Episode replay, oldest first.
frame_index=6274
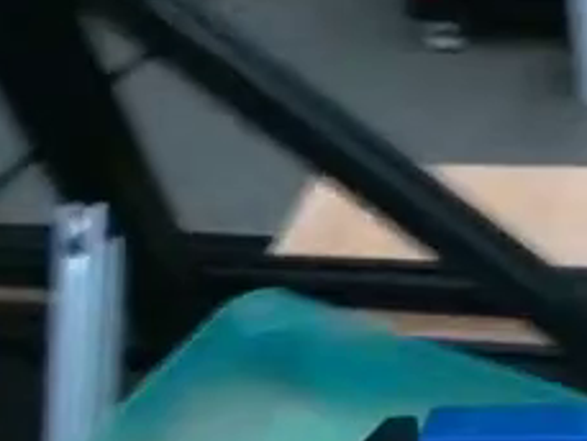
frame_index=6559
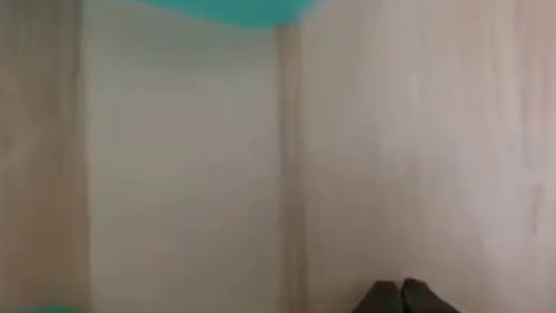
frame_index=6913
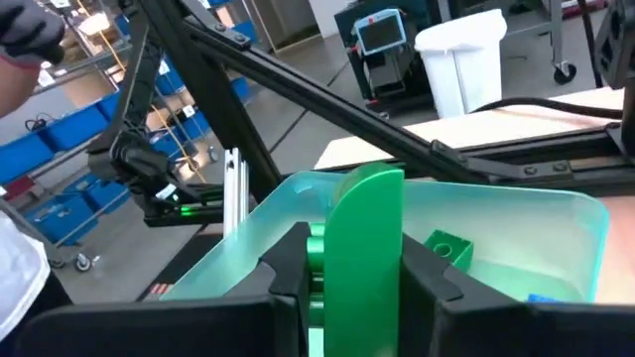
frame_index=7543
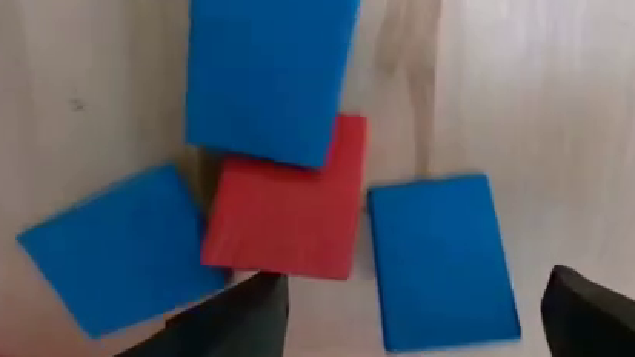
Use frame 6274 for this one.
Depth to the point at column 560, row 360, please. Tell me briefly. Depth: 34.6 centimeters.
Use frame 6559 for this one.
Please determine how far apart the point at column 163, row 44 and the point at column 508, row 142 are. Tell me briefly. About 7.5 centimeters.
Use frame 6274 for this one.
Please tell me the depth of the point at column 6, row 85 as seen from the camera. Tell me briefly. Depth: 34.9 centimeters.
